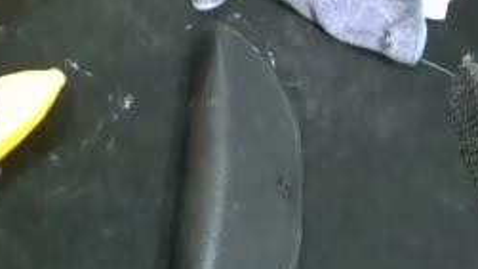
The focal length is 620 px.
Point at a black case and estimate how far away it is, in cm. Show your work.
Location: (239, 220)
Edges: (182, 195), (301, 208)
Size in the image = √((301 − 182)² + (208 − 195)²) = 120 px
True size ≈ 6.2 cm
Distance = focal length × true size ÷ size in the image = 620 × 6.2 ÷ 120 = 32.0 cm
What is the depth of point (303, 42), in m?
0.398
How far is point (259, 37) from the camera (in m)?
0.390
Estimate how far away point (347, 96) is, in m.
0.390
